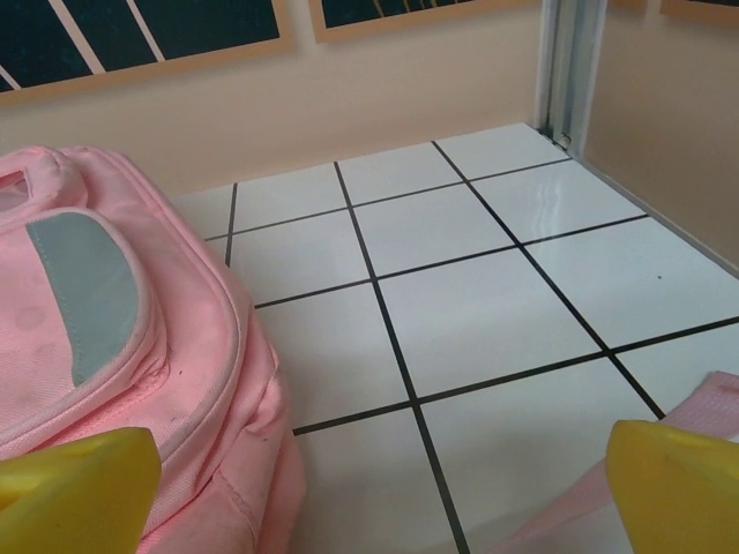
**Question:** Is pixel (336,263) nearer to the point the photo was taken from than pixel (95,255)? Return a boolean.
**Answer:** False

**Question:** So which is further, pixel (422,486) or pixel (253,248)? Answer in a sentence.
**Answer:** Pixel (253,248) is the farther one.

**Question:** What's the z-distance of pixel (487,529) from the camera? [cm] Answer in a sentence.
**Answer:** It's roughly 17.1 centimetres from the lens.

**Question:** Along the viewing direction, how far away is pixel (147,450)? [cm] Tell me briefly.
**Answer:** Roughly 9.1 centimetres.

